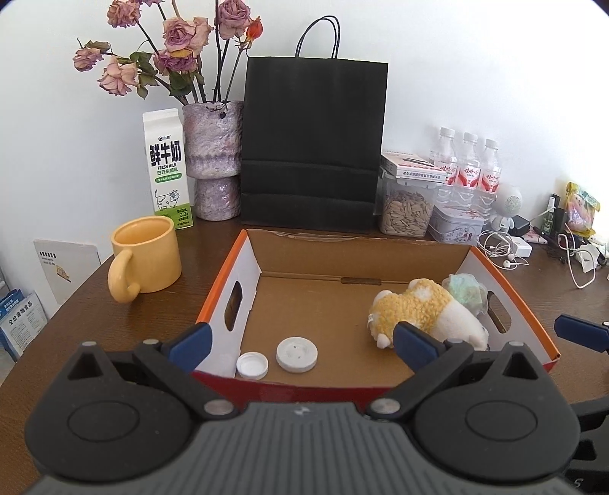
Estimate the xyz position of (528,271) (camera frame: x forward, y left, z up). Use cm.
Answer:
(44.5, -46.0, -3.5)

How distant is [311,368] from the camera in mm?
265

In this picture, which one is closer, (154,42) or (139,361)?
(139,361)

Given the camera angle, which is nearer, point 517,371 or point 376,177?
point 517,371

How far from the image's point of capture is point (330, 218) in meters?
0.541

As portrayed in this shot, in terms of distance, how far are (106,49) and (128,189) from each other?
39.6cm

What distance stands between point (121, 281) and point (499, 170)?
2.439 feet

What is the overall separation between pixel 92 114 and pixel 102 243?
40.6 centimetres

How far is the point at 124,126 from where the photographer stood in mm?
574

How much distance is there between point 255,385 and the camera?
169 millimetres

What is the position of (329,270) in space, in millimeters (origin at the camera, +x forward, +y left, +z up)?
(392, -36, -22)

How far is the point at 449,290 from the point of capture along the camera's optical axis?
1.001ft

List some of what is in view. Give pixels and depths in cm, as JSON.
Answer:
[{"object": "milk carton", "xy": [167, 171], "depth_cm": 46.3}, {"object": "yellow mug", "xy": [146, 255], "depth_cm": 32.3}, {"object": "open cardboard box", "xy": [327, 247], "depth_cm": 37.5}, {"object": "black paper bag", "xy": [312, 144], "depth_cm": 48.3}]

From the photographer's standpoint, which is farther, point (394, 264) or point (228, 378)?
point (394, 264)

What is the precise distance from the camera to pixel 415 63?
0.475 meters

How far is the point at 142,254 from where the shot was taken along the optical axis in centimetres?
31.8

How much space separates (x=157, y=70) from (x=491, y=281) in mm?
675

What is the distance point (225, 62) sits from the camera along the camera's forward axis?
49.4 centimetres
